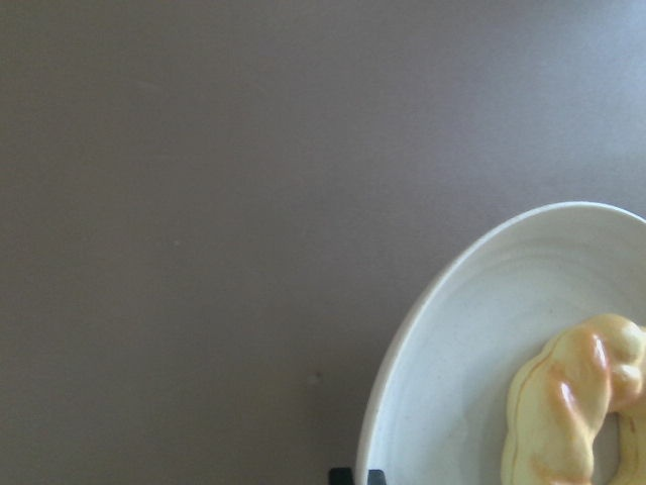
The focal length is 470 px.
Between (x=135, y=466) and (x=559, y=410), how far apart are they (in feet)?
0.509

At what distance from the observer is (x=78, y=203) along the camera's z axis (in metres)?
0.159

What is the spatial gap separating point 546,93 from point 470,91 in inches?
1.62

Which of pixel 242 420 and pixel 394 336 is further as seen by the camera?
pixel 394 336

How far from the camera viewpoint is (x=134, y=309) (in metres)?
0.161

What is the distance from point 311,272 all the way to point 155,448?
8.1 centimetres

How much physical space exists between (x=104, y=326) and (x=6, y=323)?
29mm

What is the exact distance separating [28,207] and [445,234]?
156 mm

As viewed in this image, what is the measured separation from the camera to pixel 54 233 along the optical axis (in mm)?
156

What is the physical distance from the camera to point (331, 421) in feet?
0.578

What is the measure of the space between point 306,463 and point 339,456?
0.51 inches

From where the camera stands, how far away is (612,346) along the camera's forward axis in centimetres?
18.9

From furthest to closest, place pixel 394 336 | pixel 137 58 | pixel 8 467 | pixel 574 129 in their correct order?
pixel 574 129, pixel 394 336, pixel 137 58, pixel 8 467

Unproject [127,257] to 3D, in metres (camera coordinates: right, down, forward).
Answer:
(-0.067, 0.004, 0.162)

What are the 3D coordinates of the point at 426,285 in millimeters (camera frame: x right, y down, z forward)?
(43, 17, 194)

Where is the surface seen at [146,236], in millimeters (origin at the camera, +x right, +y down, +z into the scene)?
(-62, -3, 164)

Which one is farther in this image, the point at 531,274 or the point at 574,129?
the point at 574,129

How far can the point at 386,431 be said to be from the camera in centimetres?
17.0

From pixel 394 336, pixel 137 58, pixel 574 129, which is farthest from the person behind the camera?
pixel 574 129

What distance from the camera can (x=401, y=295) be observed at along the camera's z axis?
191mm

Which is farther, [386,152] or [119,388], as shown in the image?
[386,152]

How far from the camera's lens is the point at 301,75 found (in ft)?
0.612

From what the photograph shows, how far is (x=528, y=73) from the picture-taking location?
0.220 meters
